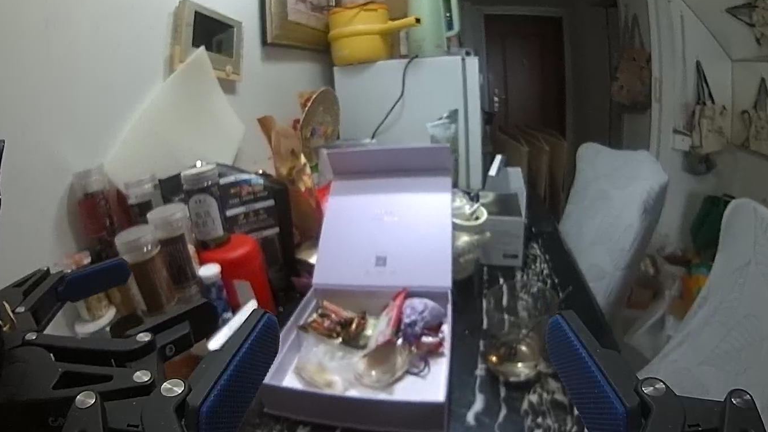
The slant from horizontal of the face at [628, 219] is 72 deg.
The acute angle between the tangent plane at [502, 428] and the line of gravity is 90 deg.
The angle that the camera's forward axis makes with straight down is 70 deg.
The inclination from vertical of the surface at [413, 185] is 53 deg.
